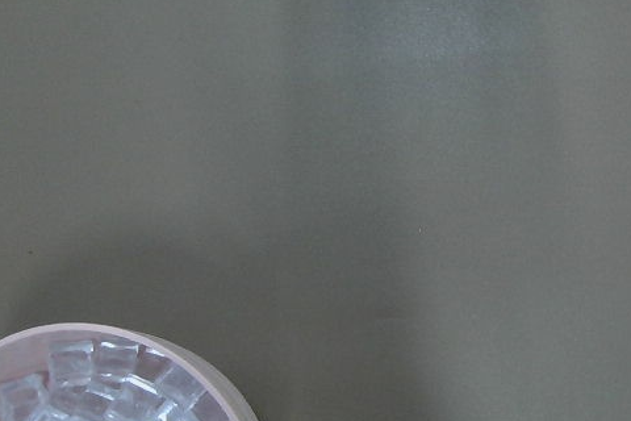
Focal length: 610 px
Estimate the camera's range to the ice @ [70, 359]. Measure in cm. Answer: around 34.2 cm
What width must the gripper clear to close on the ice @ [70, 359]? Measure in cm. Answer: around 2.6 cm
